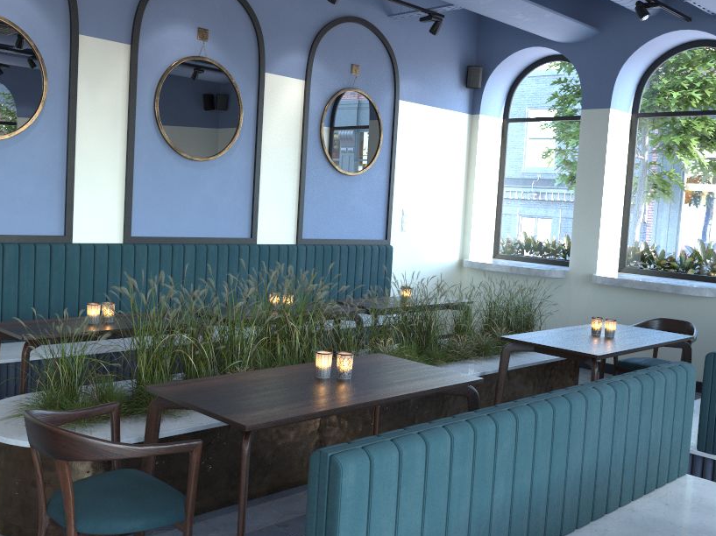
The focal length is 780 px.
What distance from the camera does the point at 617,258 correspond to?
8293 mm

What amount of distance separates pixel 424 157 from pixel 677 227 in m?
2.71

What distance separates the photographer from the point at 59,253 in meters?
5.63

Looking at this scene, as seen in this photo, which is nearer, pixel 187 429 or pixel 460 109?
pixel 187 429

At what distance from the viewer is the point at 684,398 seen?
11.1ft

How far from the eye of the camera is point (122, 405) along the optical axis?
12.1ft

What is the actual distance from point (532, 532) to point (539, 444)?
0.98ft

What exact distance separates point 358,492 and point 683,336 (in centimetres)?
433

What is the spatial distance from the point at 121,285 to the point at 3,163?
4.08 feet

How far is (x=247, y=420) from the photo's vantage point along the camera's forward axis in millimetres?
2842

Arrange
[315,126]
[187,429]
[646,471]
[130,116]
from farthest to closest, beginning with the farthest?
[315,126] > [130,116] > [187,429] > [646,471]

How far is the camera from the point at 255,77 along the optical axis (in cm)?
681

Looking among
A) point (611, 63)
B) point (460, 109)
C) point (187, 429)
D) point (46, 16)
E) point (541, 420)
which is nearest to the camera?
point (541, 420)

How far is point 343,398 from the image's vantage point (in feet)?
10.6

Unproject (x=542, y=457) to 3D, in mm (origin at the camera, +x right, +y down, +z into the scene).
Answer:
(607, 623, 2561)

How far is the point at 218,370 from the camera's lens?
4350mm

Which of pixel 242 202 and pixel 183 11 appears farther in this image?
pixel 242 202

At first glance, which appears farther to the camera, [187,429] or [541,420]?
[187,429]

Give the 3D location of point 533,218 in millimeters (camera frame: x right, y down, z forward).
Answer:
(2045, -578, 9074)

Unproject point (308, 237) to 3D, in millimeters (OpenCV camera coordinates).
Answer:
(-471, -290, 7444)

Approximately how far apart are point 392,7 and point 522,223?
2950mm

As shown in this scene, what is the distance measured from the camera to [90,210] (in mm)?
5854

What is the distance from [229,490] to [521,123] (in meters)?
6.49
